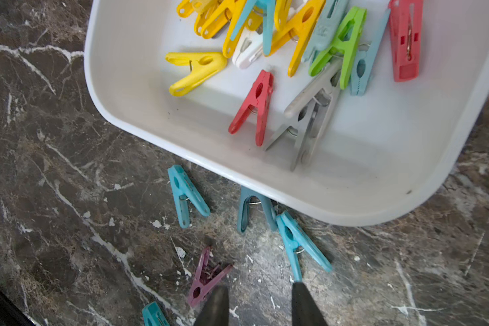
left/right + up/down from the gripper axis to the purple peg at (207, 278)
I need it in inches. left by 2.0 in and down by 3.6 in
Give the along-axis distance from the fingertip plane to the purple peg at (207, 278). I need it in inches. 3.2 in
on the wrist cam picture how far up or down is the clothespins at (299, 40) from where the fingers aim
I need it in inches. up by 3.7 in
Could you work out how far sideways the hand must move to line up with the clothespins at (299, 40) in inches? right by 1.2 in
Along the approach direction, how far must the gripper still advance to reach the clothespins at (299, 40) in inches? 5.2 in
